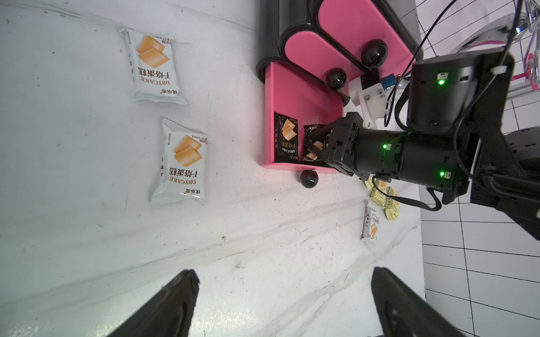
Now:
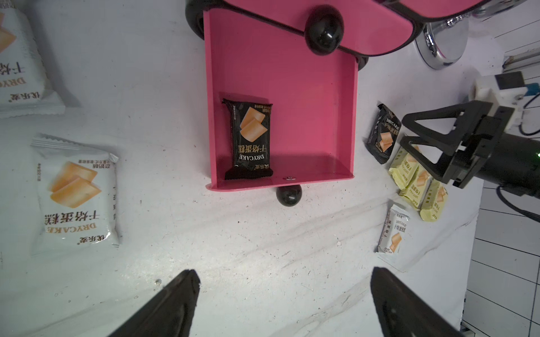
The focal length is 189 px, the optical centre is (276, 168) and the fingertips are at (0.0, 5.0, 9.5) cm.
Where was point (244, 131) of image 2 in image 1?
[284, 133]
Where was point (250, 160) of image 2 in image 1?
[287, 152]
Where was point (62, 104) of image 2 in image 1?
[185, 100]
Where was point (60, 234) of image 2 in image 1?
[176, 183]
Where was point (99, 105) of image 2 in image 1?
[200, 105]
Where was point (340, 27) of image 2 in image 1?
[343, 77]
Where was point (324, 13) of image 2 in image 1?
[335, 70]
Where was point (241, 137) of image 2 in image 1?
[282, 136]
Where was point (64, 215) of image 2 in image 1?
[179, 170]
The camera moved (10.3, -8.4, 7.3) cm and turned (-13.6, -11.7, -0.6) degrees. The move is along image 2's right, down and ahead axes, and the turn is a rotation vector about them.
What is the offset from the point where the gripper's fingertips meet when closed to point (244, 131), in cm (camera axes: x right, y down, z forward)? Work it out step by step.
Match in image 1: (284, 133)
Lens distortion: small
With the camera's turn undone = (284, 133) rotated by (13.6, 11.7, 0.6) degrees = (327, 82)
Shift in x = 327 - 244 = 83 px
Pixels from centre = 327 - 276 = 51 px
Depth = (focal length * move right - pixels from centre * move ahead) / shift = (189 * 10.3 - 51 * 7.3) / 83 = (1946.7 - 372.3) / 83 = 1574.4 / 83 = 19.0 cm
Right of the camera ~ -3.2 cm
Down from the camera ~ -3.5 cm
From the fingertips = (right, down, depth) - fingertips = (-3.2, -3.5, 19.0) - (0.0, 5.0, 9.5) = (-3.2, -8.5, 9.5) cm
Is that point where the fingertips would close? no
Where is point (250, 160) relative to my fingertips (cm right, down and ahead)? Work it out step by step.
Match in image 1: (287, 152)
Lens distortion: small
With the camera's turn undone = (287, 152) rotated by (13.6, 11.7, 0.6) degrees = (329, 104)
Shift in x = 329 - 250 = 79 px
Pixels from centre = 329 - 276 = 53 px
Depth = (focal length * move right - pixels from centre * move ahead) / shift = (189 * 10.3 - 53 * 7.3) / 79 = (1946.7 - 386.9) / 79 = 1559.8 / 79 = 19.7 cm
Right of the camera = (x - centre x) * depth / focal length = (250 - 276) * 19.7 / 189 = -2.7 cm
Down from the camera = (y - centre y) * depth / focal length = (160 - 168) * 19.7 / 189 = -0.8 cm
From the fingertips = (right, down, depth) - fingertips = (-2.7, -0.8, 19.7) - (0.0, 5.0, 9.5) = (-2.7, -5.8, 10.2) cm
Is that point where the fingertips would close? no
